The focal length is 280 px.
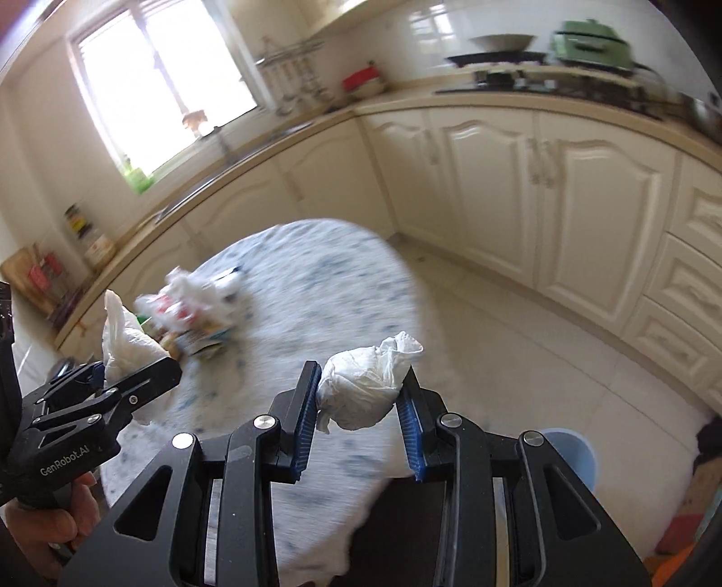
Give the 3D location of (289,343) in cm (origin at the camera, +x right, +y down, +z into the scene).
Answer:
(-6.3, 4.6, 26.5)

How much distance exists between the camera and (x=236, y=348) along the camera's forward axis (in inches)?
11.44

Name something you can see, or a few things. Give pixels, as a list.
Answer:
- pale blue bin (573, 456)
- bag (124, 343)

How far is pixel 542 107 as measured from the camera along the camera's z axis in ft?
1.38

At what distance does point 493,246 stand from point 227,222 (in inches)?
38.32

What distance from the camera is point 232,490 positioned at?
0.164 feet

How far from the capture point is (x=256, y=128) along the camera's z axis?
4.054 ft

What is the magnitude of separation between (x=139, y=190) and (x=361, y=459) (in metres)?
1.54

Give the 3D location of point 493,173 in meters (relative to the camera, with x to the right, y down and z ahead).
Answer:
(0.415, -0.367, 0.699)

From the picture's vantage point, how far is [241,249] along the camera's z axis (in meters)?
0.48

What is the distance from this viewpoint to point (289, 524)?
0.457 ft

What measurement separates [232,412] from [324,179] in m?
1.00

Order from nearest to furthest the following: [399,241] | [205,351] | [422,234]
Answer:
[205,351] < [422,234] < [399,241]

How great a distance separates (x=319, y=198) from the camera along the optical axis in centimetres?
107.8

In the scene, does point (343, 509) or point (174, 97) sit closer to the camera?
point (343, 509)

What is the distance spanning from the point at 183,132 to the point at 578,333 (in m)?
2.02

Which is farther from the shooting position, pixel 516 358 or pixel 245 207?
pixel 245 207

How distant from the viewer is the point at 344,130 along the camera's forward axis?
39.16 inches
